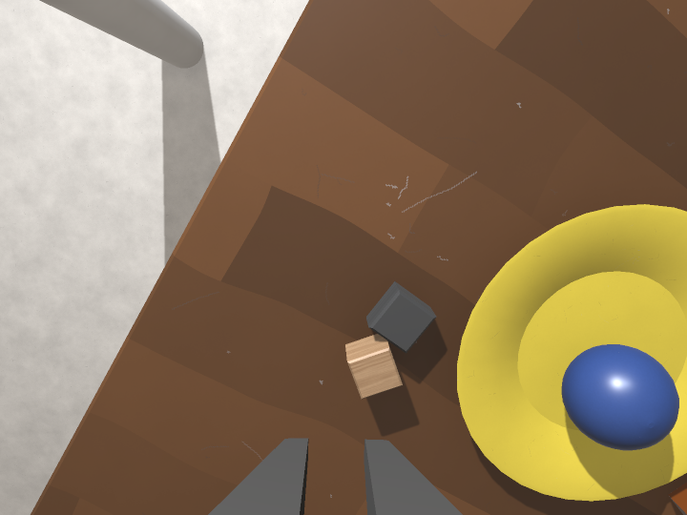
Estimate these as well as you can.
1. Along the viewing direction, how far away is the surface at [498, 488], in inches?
10.9 in.
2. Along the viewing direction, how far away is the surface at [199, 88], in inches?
41.5 in.
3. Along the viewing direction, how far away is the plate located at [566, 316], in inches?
9.8 in.
